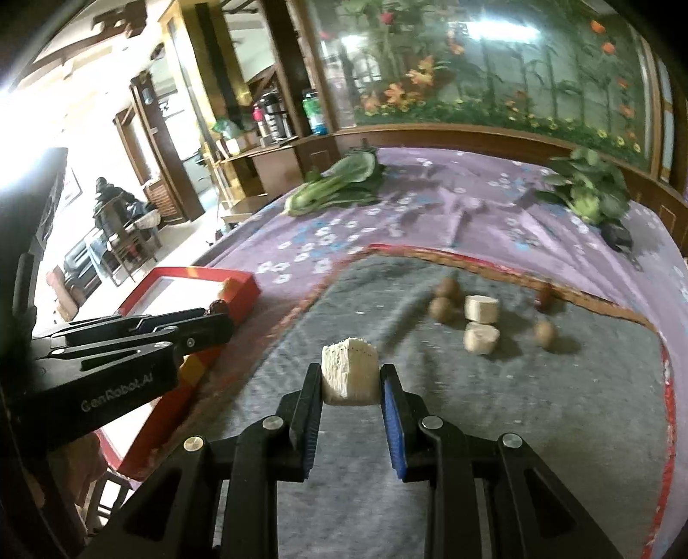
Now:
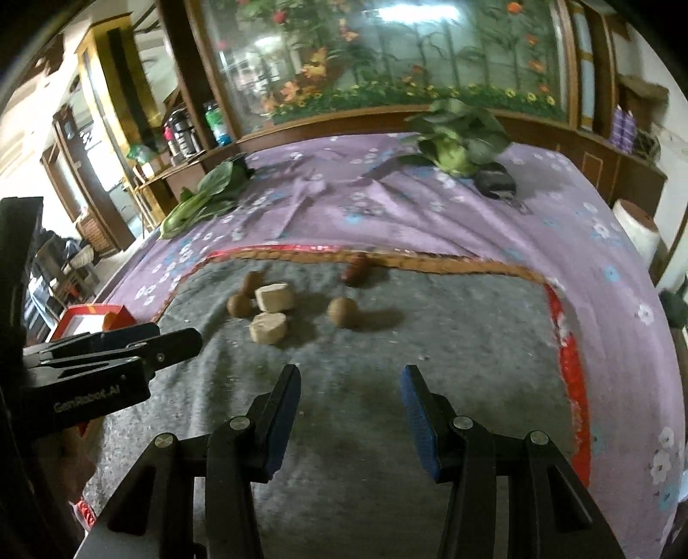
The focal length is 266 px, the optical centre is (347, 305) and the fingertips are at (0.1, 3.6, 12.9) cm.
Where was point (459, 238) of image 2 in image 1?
[602, 283]
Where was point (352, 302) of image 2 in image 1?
[555, 327]
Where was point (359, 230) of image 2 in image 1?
[528, 258]
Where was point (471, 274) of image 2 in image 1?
[618, 319]
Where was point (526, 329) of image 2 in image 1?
[649, 369]
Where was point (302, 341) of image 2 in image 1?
[508, 355]
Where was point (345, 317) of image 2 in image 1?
[551, 340]
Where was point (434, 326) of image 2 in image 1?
[599, 357]
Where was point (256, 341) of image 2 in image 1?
[470, 349]
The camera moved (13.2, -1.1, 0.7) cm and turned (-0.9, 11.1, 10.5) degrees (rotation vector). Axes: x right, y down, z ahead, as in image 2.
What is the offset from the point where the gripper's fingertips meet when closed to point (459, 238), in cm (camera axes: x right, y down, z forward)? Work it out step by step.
In image 1: (602, 283)
Lens distortion: too large to triangulate
Estimated depth ≈ 24.0 cm
Right of the camera ≈ 11.1 cm
Down from the camera ≈ -6.7 cm
Offset = (right, down, depth) − fingertips = (11.1, -6.7, 24.0) − (0.1, 3.6, 12.9) = (11.0, -10.3, 11.1) cm
Between the fingers? no
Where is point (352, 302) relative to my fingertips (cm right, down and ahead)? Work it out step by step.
In image 1: (555, 327)
Lens distortion: too large to triangulate
Estimated depth ≈ 18.9 cm
Right of the camera = (x − centre x) × depth / focal length = (352 − 347) × 18.9 / 266 = 0.4 cm
Down from the camera = (y − centre y) × depth / focal length = (302 − 305) × 18.9 / 266 = -0.2 cm
Offset = (right, down, depth) − fingertips = (0.4, -0.2, 18.9) − (0.1, 3.6, 12.9) = (0.3, -3.8, 6.0) cm
Between the fingers? no
